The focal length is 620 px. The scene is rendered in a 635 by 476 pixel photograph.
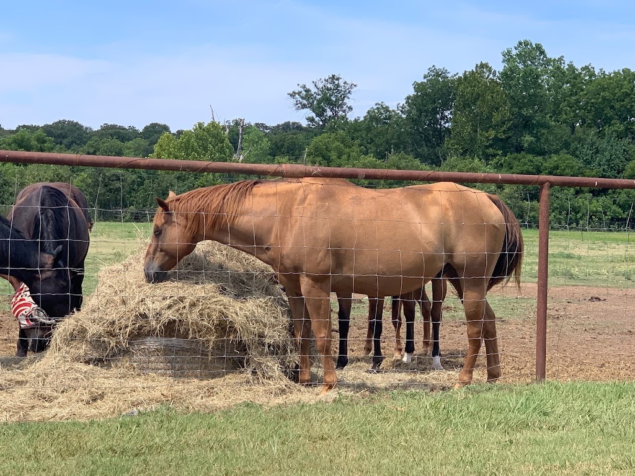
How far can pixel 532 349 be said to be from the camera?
23.9 ft

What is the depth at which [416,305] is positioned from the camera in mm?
10055

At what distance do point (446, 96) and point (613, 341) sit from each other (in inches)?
2166

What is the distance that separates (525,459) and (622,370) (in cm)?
347

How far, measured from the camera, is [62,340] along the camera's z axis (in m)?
5.36

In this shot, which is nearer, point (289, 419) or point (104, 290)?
point (289, 419)

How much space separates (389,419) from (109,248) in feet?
41.5

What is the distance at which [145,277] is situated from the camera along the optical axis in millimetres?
5387

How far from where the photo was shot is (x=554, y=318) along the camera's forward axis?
9438mm

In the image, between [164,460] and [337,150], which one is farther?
[337,150]

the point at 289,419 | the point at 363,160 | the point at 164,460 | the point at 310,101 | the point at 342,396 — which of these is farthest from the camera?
the point at 310,101

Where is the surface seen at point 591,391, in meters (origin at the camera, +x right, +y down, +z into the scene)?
(2.14, 1.19, 4.82)

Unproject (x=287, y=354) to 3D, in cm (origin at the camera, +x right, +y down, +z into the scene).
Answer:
(-27, 106, 559)

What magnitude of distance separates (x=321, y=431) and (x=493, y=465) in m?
1.06

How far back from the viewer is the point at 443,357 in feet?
23.1

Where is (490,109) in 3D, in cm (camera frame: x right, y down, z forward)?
(1519, -1128, 5425)

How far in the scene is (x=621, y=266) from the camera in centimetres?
1634

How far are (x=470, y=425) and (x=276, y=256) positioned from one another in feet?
6.91

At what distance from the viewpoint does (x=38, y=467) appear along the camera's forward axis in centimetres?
326

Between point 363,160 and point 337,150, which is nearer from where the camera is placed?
point 363,160

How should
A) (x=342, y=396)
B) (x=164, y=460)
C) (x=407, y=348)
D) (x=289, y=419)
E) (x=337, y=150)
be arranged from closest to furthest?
(x=164, y=460)
(x=289, y=419)
(x=342, y=396)
(x=407, y=348)
(x=337, y=150)

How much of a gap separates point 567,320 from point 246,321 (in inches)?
235

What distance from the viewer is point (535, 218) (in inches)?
722
